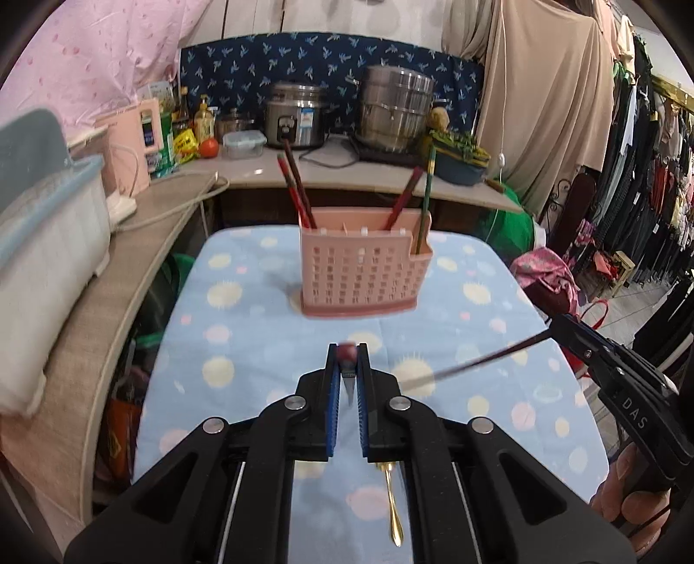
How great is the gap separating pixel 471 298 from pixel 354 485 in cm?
37.1

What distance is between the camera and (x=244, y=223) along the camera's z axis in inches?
33.99

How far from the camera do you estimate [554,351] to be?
1.234 feet

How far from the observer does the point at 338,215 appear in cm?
35.6

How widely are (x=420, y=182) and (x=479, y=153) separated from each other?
26.0 cm

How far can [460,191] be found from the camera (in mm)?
831

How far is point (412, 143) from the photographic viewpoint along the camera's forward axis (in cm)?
87.9

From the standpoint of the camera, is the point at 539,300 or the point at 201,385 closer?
the point at 201,385

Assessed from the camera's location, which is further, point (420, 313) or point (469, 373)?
point (420, 313)

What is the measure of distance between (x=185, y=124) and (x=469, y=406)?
1.186 metres

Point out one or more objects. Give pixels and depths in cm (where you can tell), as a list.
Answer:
- blue spotted tablecloth [243, 347]: 33.8 cm
- gold spoon [393, 503]: 20.8 cm
- pink perforated utensil holder [360, 278]: 35.7 cm
- dark red chopstick [347, 350]

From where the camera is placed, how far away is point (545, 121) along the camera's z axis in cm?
90.6

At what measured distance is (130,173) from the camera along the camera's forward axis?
1.532 feet

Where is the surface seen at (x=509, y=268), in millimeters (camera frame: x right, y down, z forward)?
(700, -55, 1003)

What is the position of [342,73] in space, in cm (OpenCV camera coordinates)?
(-2.5, -91.8, 92.0)

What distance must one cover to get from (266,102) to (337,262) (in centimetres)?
84.0

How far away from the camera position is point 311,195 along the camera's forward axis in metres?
0.797

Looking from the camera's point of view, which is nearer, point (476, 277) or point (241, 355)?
point (241, 355)
